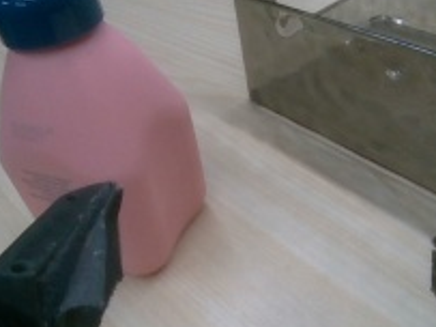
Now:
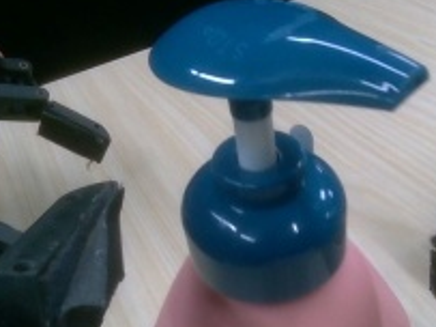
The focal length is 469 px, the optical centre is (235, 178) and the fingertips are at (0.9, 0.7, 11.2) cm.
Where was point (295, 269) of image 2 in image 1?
[63, 22]
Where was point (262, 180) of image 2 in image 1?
out of view
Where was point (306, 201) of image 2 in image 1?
out of view
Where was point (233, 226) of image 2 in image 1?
out of view
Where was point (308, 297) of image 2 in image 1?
[81, 47]
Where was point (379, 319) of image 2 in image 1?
[145, 77]
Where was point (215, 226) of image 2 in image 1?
[8, 2]
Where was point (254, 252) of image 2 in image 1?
[35, 9]
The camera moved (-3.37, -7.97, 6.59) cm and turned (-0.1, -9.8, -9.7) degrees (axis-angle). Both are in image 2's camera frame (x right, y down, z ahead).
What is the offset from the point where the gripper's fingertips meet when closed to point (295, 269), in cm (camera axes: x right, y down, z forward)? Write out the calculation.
Match in image 1: (63, 22)
Lens distortion: small
Without the rotation = (63, 22) rotated by (0.1, 9.8, 9.7) degrees = (176, 8)
Disparity in y = 8 - 269 = -261 px
Pixels from centre = 8 - 178 = -170 px
Depth = (focal length · move down - pixels from centre · move ahead) / disparity = (469 · (-7.97) - (-170) · 6.59) / (-261) = (-3737.93 - (-1120.3)) / (-261) = -2617.63 / (-261) = 10.0 cm
Right of the camera = (x - centre x) · depth / focal length = (295 - 235) · 10.0 / 469 = 1.3 cm
Down from the camera = (y - centre y) · depth / focal length = (269 - 178) · 10.0 / 469 = 1.9 cm
Offset = (right, down, depth) - fingertips = (1.3, 1.9, 10.0) - (0.9, 0.7, 11.2) = (0.4, 1.2, -1.2) cm
Would the fingertips close on that exact spot? yes
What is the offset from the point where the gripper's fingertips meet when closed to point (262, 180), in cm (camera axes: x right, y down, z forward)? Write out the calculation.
Match in image 1: out of view, so can't triangulate
Depth by eye ≈ 9.3 cm
Right of the camera = (x - centre x) · depth / focal length = (262 - 235) · 9.3 / 469 = 0.5 cm
Down from the camera = (y - centre y) · depth / focal length = (180 - 178) · 9.3 / 469 = 0.0 cm
Offset = (right, down, depth) - fingertips = (0.5, 0.0, 9.3) - (0.9, 0.7, 11.2) = (-0.4, -0.7, -1.9) cm
Would the fingertips close on that exact spot? maybe
